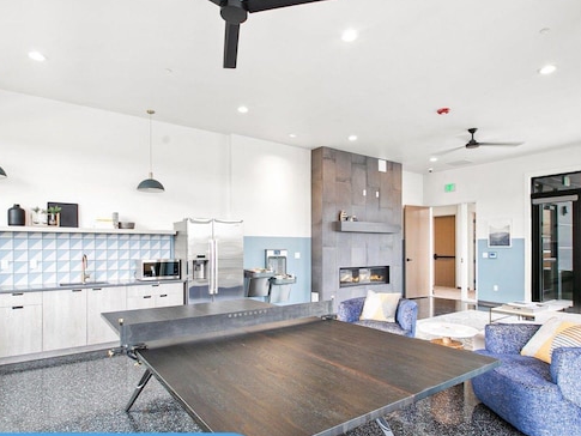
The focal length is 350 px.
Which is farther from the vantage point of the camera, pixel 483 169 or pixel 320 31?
pixel 483 169

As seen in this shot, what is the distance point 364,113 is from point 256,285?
3.06 metres

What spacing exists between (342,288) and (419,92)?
152 inches

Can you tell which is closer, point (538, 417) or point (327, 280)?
point (538, 417)

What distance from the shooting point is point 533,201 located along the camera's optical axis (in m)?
7.09

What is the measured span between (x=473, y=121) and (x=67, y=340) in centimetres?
618

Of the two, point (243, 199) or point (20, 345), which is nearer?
point (20, 345)

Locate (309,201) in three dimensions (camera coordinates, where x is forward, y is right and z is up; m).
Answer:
(6.86, 0.37, 0.30)

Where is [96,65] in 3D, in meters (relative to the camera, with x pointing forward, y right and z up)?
(3.70, -2.01, 1.57)

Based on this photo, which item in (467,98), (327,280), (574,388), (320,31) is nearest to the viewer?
(574,388)

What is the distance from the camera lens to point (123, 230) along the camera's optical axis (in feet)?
15.3

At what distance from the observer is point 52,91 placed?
432 centimetres

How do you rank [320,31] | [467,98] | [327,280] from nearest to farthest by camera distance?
[320,31] < [467,98] < [327,280]

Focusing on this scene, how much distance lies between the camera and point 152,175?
5254mm

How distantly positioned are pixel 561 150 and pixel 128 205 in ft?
25.5

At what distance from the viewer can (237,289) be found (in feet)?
17.4

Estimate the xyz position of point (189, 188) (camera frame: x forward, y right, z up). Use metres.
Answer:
(5.58, -1.59, 0.46)

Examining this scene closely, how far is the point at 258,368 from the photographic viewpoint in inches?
61.3

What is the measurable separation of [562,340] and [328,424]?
237cm

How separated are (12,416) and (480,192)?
8.54 m

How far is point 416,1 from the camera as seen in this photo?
8.99 ft

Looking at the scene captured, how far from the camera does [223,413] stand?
3.70 feet

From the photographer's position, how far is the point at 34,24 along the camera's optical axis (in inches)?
119
